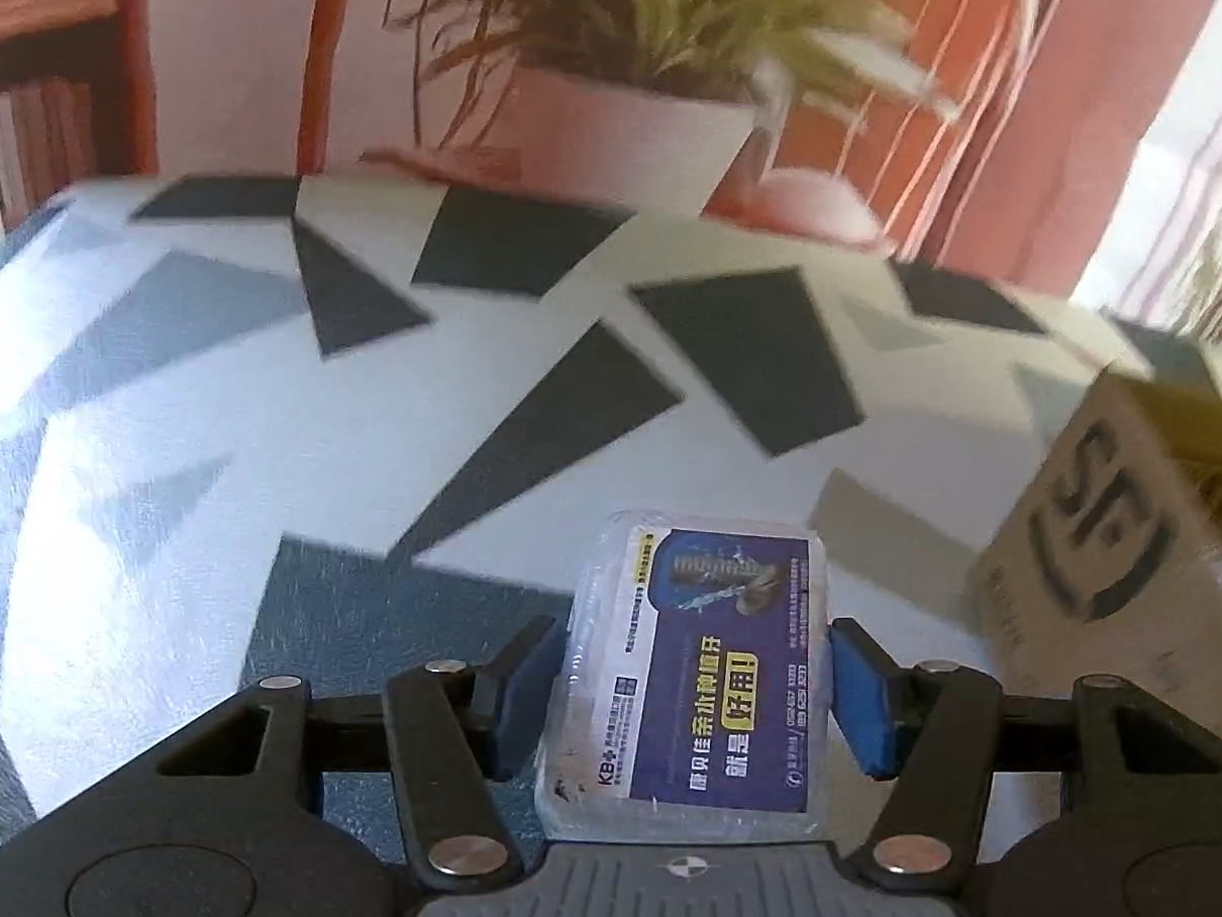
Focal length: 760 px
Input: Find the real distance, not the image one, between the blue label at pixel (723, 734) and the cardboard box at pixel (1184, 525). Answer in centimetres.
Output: ~12.1 cm
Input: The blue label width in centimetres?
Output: ~2.6 cm
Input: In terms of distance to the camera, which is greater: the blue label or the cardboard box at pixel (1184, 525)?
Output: the cardboard box
